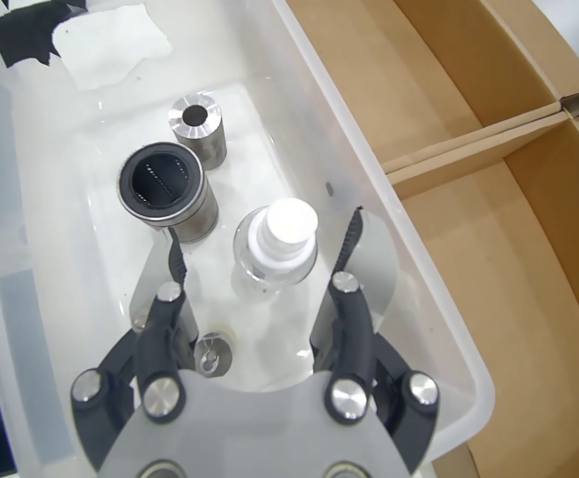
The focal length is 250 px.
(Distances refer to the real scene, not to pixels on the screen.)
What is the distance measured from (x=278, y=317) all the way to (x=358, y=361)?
0.137 m

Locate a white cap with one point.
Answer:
(281,226)

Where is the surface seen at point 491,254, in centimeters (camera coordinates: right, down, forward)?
(18.3, 1.4, 23.5)

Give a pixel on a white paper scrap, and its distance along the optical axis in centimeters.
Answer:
(107, 49), 15.3 centimeters

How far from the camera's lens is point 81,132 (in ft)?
0.661

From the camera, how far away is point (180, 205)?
0.136 metres

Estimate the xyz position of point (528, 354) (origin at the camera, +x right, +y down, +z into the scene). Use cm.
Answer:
(20.8, 10.1, 22.3)

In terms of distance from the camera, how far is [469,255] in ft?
0.760

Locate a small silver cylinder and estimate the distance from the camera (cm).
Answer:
(198, 129), 16.6 cm

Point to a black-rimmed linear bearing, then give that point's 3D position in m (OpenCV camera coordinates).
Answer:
(165, 187), at (-0.091, -0.038, 0.173)

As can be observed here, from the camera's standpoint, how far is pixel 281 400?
59mm

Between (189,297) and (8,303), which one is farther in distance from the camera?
(189,297)

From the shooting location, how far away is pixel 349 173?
0.140 metres

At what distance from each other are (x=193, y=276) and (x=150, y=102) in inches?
6.53

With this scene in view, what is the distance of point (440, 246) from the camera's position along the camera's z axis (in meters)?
0.229

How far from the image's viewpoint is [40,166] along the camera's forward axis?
0.188 meters

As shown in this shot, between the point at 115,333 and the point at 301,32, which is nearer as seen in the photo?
the point at 301,32

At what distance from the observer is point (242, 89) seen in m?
0.231

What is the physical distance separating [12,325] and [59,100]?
17.7 cm

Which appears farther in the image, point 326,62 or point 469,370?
point 326,62

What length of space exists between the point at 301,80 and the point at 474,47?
22.0 centimetres
